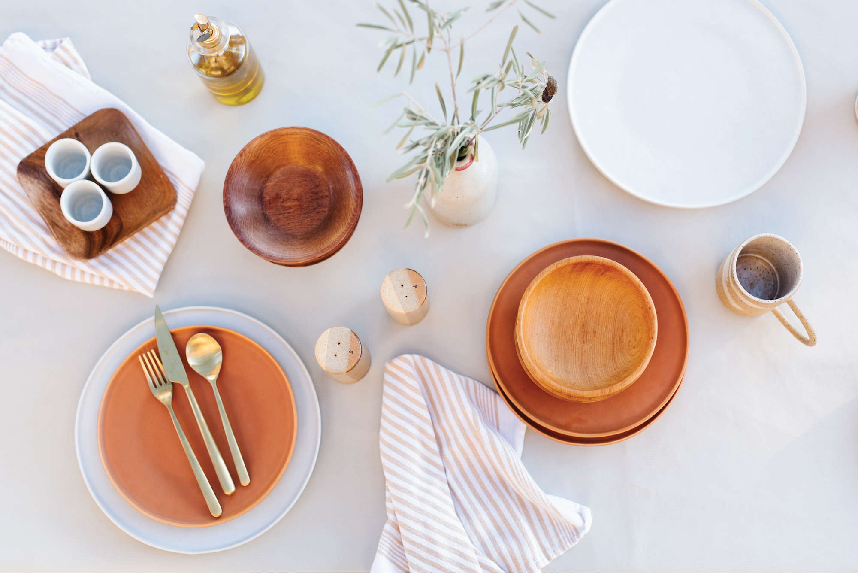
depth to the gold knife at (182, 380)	81.5 centimeters
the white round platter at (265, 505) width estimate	28.6 centimeters
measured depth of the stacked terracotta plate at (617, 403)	78.5 centimeters
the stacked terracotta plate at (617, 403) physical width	22.8 centimeters
